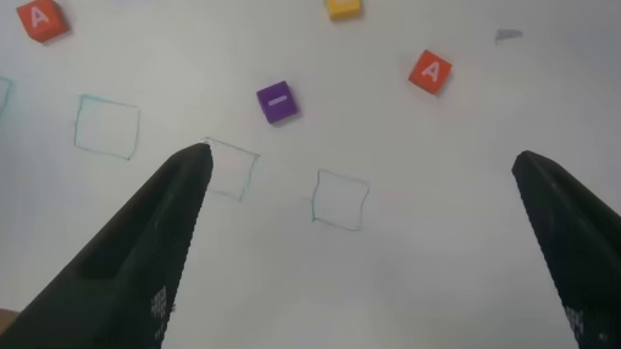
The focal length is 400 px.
From the lens, point column 128, row 234 is about 9 cm away.
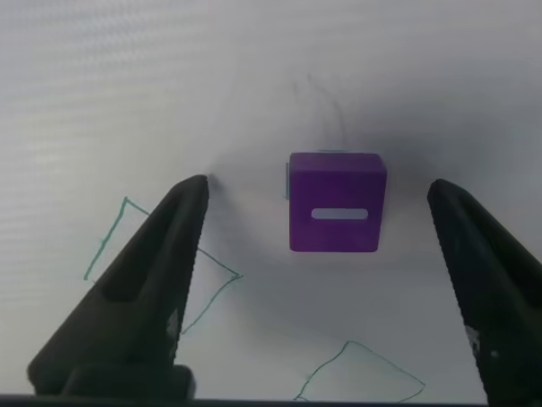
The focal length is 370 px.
From the lens, point column 198, row 205 is about 12 cm away.
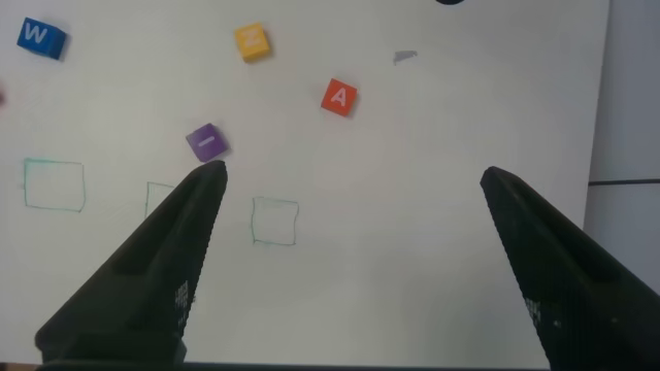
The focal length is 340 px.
From the lens, point column 323, row 170 is about 37 cm away.
